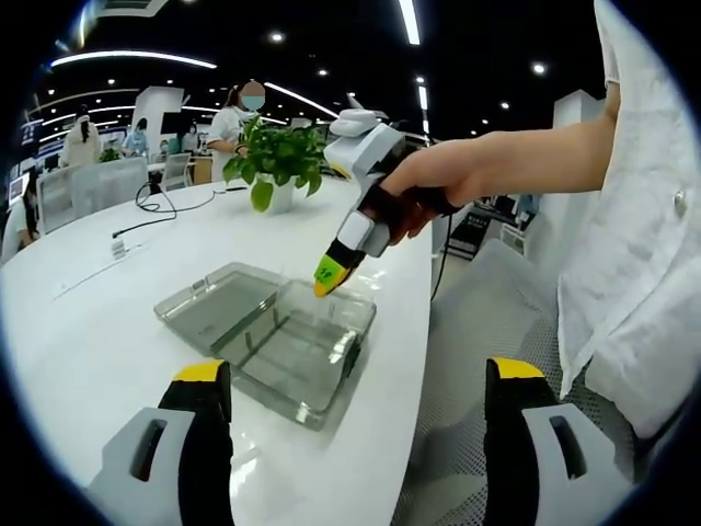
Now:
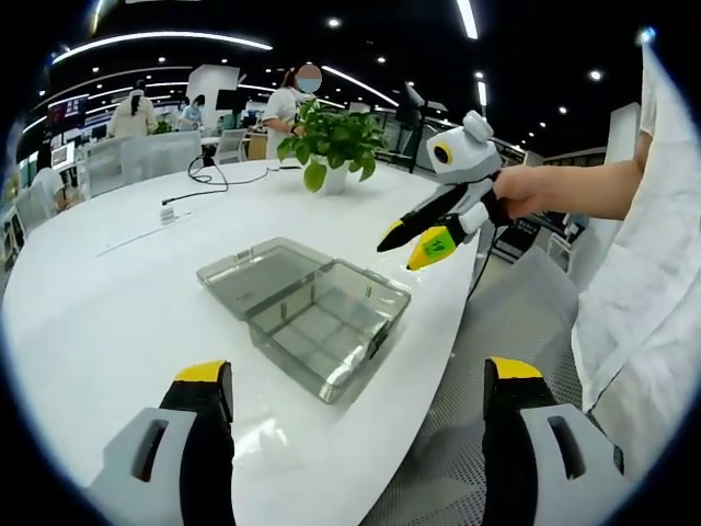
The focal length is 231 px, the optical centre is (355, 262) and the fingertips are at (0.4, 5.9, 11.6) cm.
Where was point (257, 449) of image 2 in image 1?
[250, 489]
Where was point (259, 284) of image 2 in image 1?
[219, 314]
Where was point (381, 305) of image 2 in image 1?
[347, 319]
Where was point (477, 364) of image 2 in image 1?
[454, 365]
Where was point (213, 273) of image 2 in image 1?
[170, 307]
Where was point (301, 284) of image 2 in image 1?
[262, 309]
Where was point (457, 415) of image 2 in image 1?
[443, 417]
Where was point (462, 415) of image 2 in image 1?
[448, 416]
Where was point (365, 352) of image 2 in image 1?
[341, 370]
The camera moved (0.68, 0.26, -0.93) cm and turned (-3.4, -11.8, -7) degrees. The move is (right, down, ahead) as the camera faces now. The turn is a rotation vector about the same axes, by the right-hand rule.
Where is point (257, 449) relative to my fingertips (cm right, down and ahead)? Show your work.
Same point in image 1: (250, 489)
Lens distortion: too large to triangulate
Depth by eye ≈ 13.1 cm
Right of the camera ≈ -8.1 cm
Down from the camera ≈ 15.5 cm
From the fingertips = (right, down, depth) − fingertips = (-8.1, 15.5, 13.1) − (0.4, 5.9, 11.6) = (-8.5, 9.6, 1.5) cm
Would the fingertips close on that exact spot? no
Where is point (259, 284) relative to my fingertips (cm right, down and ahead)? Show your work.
Same point in image 1: (219, 314)
Lens distortion: too large to triangulate
Depth by eye ≈ 27.0 cm
Right of the camera ≈ -12.0 cm
Down from the camera ≈ 2.8 cm
From the fingertips = (right, down, depth) − fingertips = (-12.0, 2.8, 27.0) − (0.4, 5.9, 11.6) = (-12.4, -3.1, 15.4) cm
Would the fingertips close on that exact spot? no
